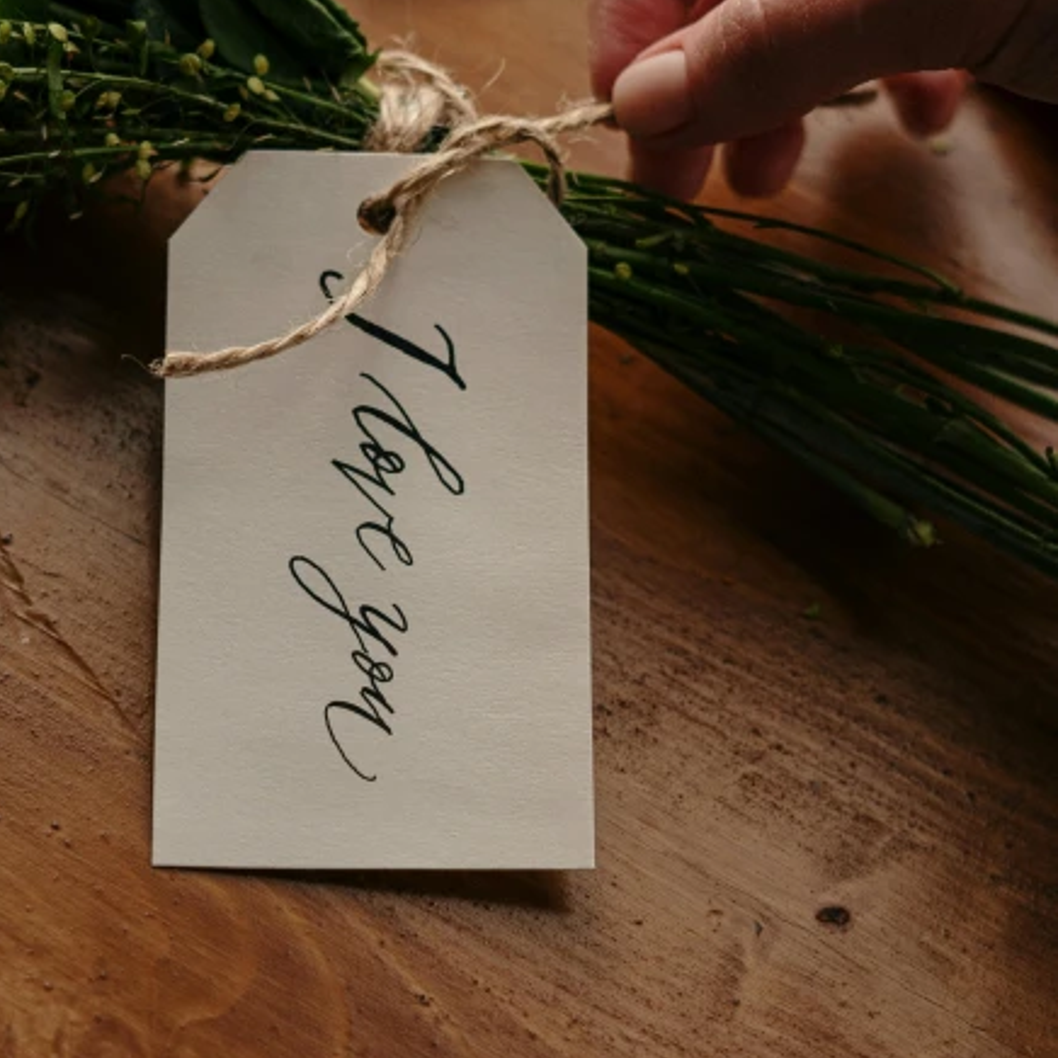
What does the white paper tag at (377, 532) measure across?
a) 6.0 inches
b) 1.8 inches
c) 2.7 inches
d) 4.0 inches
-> c) 2.7 inches
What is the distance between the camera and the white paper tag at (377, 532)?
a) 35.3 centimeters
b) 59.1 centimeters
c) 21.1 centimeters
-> a) 35.3 centimeters
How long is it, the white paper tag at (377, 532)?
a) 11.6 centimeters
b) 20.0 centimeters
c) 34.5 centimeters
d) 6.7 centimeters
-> a) 11.6 centimeters
